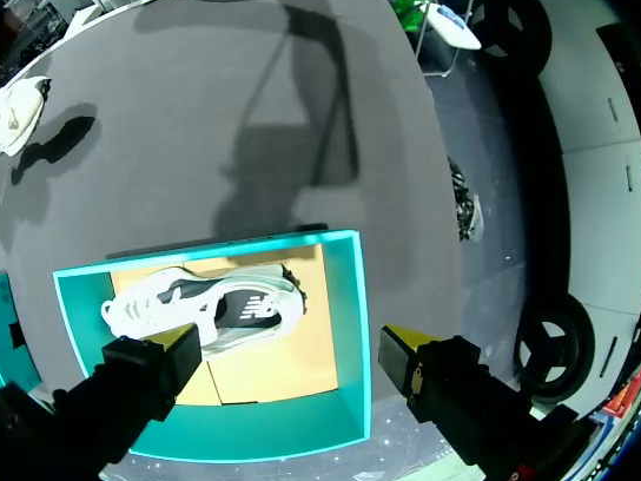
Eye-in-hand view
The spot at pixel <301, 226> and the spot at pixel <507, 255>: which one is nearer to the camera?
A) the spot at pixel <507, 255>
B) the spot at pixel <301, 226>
B) the spot at pixel <301, 226>
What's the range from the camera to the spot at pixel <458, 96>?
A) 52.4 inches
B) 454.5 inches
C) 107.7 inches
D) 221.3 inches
A) 52.4 inches
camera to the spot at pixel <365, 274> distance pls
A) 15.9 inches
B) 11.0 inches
A) 15.9 inches
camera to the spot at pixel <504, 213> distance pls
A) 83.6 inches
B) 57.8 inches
B) 57.8 inches
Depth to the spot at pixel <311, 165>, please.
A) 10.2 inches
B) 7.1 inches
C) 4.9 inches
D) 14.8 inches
D) 14.8 inches
